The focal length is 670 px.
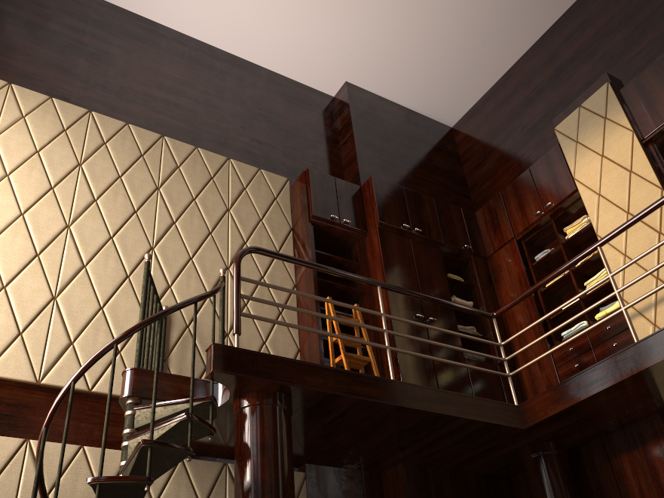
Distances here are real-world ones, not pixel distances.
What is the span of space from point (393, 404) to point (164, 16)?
4444mm

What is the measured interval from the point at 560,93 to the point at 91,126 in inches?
170

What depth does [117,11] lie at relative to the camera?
6.17 m

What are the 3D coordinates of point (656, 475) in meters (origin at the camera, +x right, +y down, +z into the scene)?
(2.03, 1.41, 4.23)

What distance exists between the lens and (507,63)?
7.19 metres

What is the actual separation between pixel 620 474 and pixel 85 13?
5650 millimetres

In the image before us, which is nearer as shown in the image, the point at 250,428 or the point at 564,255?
the point at 250,428

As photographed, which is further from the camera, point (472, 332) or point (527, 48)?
point (527, 48)

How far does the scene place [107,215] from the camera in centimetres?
482

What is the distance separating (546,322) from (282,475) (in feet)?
10.1

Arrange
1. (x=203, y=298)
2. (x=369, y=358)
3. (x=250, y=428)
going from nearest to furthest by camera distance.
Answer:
(x=250, y=428) < (x=203, y=298) < (x=369, y=358)

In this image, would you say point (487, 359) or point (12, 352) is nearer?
point (12, 352)

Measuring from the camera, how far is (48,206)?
4.59 metres

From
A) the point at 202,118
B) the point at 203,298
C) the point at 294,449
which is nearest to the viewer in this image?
the point at 203,298

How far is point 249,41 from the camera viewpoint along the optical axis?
667 centimetres

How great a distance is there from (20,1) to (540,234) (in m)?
4.91

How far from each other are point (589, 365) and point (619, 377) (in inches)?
47.1

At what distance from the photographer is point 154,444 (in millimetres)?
3036

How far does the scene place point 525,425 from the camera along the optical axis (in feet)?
14.4

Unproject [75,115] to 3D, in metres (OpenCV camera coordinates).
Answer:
(-2.00, -1.04, 5.17)

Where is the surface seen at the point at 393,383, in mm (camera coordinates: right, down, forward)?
(366, 800, 3978)

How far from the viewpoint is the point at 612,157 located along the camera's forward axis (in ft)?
17.3

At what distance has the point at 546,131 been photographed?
6508 mm
